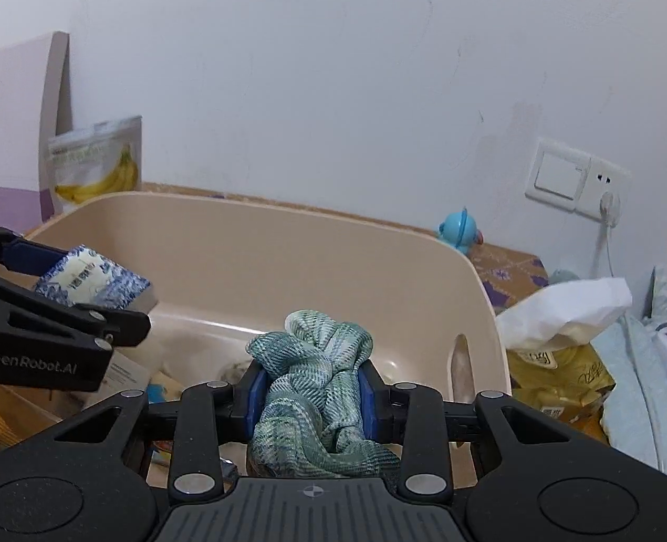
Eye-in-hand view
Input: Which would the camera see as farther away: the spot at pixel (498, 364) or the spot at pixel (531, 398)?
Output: the spot at pixel (531, 398)
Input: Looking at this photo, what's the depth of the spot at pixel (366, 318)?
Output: about 309 mm
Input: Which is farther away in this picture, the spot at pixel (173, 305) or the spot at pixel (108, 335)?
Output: the spot at pixel (173, 305)
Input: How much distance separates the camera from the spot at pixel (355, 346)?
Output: about 132 mm
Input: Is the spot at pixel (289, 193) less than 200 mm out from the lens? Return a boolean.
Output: false
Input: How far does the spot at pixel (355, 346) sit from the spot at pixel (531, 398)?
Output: about 176 mm
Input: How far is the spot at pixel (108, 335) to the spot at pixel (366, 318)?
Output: about 202 mm
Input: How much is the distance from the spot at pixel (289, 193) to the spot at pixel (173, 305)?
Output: about 305 mm
